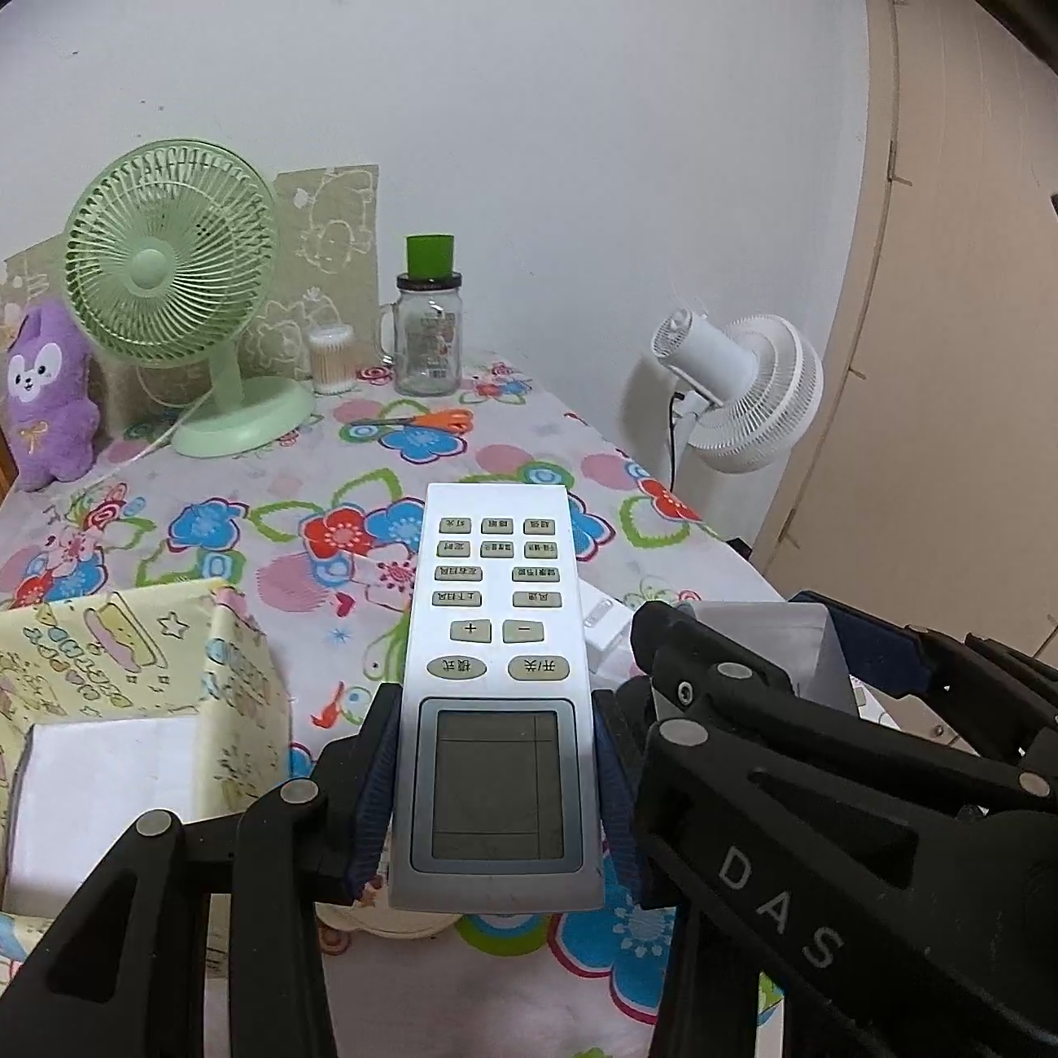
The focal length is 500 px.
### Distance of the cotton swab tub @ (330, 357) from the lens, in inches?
The cotton swab tub @ (330, 357) sits about 20.9 in away.

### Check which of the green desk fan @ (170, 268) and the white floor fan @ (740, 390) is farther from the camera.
The white floor fan, it's more distant.

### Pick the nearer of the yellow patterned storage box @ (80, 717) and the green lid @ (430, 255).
The yellow patterned storage box is closer to the camera.

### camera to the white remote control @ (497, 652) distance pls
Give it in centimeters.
About 11.7 cm from the camera.

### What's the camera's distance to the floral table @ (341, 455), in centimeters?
45.0 cm, roughly.

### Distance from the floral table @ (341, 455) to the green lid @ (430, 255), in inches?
About 9.2 in.

